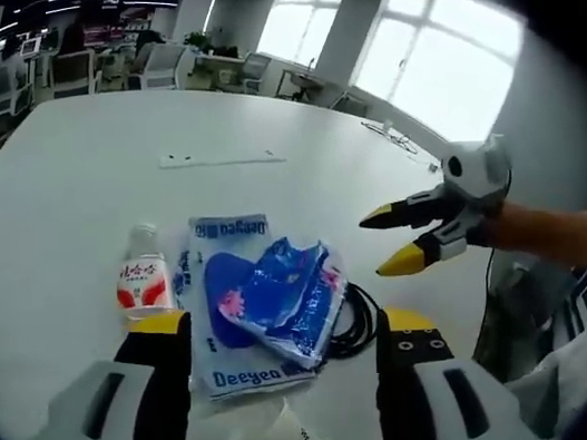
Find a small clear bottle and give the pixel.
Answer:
(144, 274)

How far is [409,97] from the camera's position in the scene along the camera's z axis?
2.073m

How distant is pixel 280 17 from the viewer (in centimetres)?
304.5

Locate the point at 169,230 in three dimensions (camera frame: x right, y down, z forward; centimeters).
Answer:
(-15.8, 1.4, 27.1)

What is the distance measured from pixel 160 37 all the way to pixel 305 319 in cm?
266.7

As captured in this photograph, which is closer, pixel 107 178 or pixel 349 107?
pixel 107 178

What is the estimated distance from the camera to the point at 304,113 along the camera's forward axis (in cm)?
99.7

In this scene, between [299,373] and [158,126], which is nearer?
[299,373]

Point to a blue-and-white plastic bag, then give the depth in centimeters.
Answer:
(255,302), 22.0 centimeters

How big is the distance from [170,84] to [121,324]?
256.4 cm

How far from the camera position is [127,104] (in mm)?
523

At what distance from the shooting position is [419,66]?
6.083 ft

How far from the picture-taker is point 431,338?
7.5 cm

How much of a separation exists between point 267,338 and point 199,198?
0.790ft

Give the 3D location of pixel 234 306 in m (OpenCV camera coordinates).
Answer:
(-0.055, 0.082, 0.205)

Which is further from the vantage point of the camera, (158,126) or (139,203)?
(158,126)

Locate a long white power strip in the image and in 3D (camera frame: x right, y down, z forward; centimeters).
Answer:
(219, 157), at (-14.9, -12.6, 44.8)

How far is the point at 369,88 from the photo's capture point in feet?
7.870

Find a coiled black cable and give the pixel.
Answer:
(358, 324)

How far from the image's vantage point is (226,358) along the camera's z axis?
17.9 cm

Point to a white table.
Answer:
[66, 179]

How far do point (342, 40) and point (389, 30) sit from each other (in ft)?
2.200
